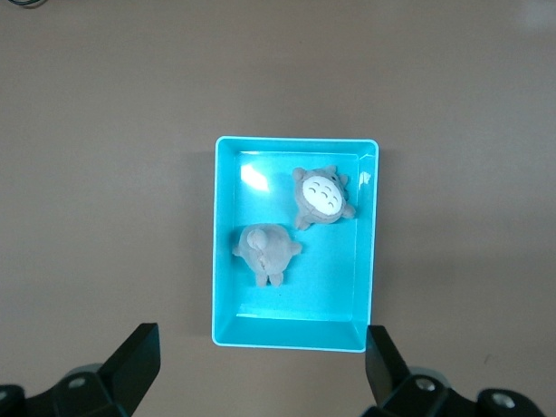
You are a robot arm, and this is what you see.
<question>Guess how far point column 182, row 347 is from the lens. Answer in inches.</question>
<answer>25.3 in.</answer>
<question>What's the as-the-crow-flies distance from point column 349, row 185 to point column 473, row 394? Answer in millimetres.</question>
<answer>440 mm.</answer>
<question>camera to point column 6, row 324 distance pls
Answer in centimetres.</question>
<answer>65.6 cm.</answer>
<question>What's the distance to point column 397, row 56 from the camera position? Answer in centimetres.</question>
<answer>60.2 cm.</answer>
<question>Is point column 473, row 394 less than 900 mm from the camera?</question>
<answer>Yep.</answer>
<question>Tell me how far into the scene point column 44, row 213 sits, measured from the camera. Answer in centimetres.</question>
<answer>64.4 cm.</answer>
